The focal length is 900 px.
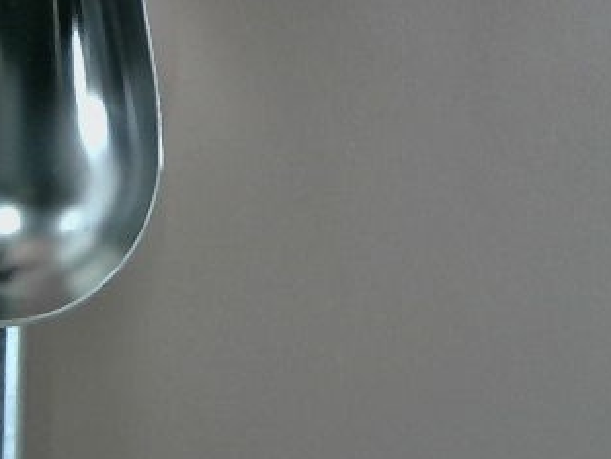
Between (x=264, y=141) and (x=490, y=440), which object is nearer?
(x=264, y=141)

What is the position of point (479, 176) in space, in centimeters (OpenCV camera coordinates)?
(5.8, -1.8, 30.7)

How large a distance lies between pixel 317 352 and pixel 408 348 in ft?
0.106

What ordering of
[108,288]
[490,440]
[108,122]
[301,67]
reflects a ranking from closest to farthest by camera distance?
[108,122] → [301,67] → [108,288] → [490,440]

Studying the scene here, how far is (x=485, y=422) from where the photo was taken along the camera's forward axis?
0.336 meters

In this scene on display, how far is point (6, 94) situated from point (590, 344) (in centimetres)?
21.6

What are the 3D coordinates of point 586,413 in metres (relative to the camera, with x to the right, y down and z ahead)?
(0.100, 0.065, 0.337)

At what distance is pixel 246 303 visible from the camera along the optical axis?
1.040 feet

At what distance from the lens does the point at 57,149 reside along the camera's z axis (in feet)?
0.888

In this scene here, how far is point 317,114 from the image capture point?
0.297 metres

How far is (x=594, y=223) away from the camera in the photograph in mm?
315

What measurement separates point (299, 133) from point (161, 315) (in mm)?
81

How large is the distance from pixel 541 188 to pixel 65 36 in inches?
6.46

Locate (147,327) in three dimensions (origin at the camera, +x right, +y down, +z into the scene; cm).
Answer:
(-5.6, 3.4, 31.8)

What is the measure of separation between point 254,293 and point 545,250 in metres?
0.101

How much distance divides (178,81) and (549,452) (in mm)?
189

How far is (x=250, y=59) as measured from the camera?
290mm

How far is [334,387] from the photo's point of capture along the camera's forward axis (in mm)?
329

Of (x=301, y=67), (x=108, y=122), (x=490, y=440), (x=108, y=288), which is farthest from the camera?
(x=490, y=440)

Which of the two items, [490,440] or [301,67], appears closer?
[301,67]

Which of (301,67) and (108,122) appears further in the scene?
(301,67)

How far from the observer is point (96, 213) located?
274mm

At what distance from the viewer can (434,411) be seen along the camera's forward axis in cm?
33.4
